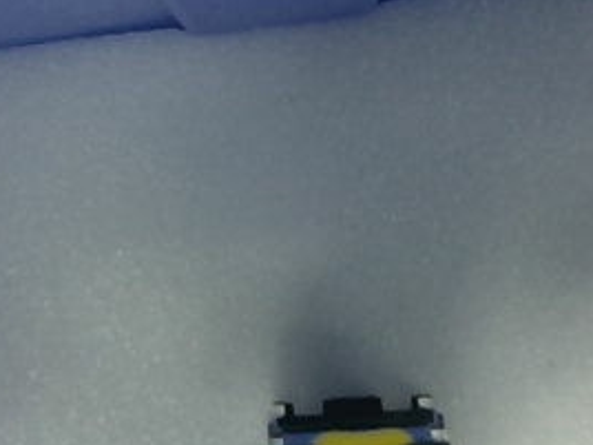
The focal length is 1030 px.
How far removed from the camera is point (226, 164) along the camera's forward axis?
0.189 meters

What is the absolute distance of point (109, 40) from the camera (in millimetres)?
184

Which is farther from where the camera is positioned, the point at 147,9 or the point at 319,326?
the point at 319,326

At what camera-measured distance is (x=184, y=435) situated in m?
0.197

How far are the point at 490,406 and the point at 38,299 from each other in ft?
0.286

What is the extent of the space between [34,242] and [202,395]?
0.140 ft

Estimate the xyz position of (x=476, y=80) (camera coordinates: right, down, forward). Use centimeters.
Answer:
(3.3, -2.6, 18.6)

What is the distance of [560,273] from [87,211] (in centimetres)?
8.8

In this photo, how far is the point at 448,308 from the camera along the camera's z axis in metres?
0.192

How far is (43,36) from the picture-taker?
0.576 feet

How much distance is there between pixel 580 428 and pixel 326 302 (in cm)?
5.4

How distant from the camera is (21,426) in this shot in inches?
7.77

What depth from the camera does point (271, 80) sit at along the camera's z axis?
0.186 meters

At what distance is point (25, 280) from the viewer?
0.193m

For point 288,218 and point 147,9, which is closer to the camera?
point 147,9

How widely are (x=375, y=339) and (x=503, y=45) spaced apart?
0.059 m

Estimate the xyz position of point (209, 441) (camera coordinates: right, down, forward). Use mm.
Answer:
(-17, 42, 197)

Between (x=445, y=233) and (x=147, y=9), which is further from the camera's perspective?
(x=445, y=233)

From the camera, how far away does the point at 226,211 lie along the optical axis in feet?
0.624

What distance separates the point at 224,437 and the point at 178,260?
35mm

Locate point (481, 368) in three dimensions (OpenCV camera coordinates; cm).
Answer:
(3.5, 2.7, 19.3)
